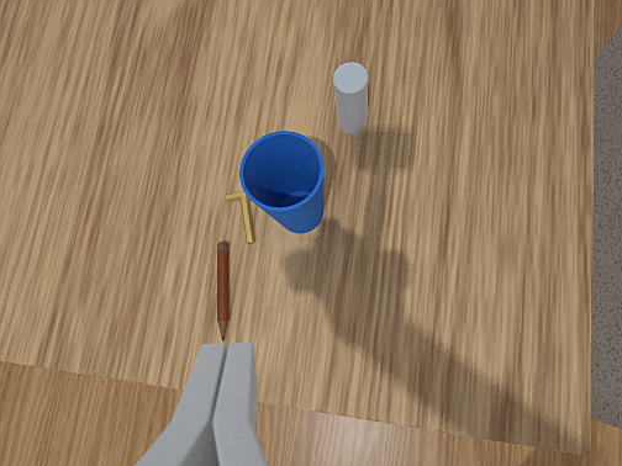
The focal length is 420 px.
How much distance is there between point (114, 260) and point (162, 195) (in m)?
0.09

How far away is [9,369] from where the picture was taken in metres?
1.16

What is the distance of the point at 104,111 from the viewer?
51.0 cm

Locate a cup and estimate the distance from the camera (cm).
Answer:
(285, 179), 42.1 cm

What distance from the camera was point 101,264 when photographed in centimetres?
46.1

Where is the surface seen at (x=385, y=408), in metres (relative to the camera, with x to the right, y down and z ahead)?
(0.070, 0.166, 0.389)

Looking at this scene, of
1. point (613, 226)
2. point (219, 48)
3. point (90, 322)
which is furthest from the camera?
point (613, 226)

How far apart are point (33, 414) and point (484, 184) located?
4.172 feet

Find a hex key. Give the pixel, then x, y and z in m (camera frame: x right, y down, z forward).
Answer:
(244,213), at (-0.069, -0.020, 0.447)

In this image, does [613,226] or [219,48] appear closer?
[219,48]

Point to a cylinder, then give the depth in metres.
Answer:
(351, 96), 0.395 metres

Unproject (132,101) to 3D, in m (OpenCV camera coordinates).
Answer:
(-0.210, -0.154, 0.509)

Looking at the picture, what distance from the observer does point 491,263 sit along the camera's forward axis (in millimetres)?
412

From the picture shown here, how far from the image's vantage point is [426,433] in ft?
3.27

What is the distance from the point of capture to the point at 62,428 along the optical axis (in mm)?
1103

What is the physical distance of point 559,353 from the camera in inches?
15.10

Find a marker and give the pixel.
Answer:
[222,286]

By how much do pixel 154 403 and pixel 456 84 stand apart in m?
1.04

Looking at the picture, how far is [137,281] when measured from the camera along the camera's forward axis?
45.1 centimetres

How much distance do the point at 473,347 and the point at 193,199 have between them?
326 millimetres
